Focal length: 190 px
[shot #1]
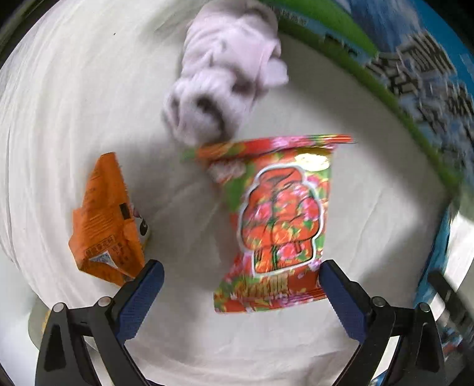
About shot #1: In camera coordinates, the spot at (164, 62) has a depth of 9.9 centimetres.
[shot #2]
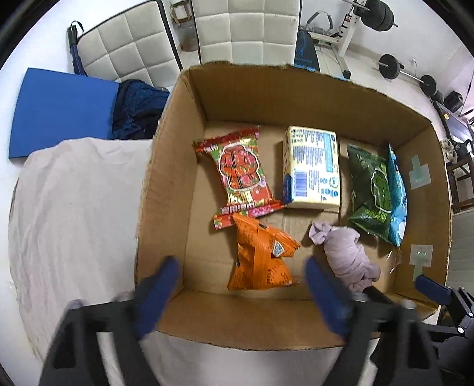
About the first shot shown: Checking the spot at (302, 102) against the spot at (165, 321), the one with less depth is the spot at (302, 102).
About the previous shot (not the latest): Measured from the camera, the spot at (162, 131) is 10.8 centimetres away.
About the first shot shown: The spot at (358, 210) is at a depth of 11.7 centimetres.
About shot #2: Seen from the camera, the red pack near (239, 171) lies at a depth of 22.1 centimetres.
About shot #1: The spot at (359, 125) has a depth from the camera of 10.7 centimetres.
